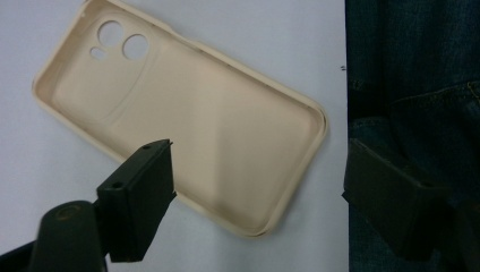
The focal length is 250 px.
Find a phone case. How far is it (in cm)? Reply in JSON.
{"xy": [187, 124], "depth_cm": 15.0}
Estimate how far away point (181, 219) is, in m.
0.142
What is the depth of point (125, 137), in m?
0.152
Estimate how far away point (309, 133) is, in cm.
14.1
